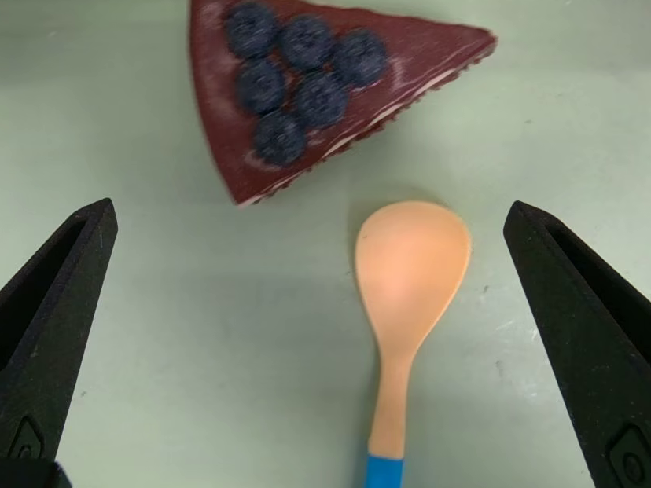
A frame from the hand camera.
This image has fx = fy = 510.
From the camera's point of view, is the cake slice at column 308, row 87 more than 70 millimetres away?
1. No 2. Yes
2
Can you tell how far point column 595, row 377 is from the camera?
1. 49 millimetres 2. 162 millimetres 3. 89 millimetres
3
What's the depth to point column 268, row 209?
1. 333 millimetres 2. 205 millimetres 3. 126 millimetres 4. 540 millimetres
2
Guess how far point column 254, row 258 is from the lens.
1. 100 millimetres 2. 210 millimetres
2
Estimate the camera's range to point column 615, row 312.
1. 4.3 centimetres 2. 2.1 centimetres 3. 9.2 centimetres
3
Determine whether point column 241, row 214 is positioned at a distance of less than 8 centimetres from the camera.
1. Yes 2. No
2
